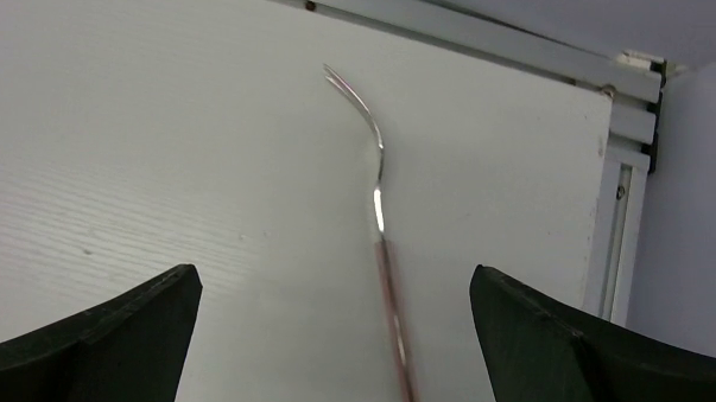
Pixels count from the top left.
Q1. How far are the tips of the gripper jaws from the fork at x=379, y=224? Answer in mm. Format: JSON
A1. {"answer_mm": 114}

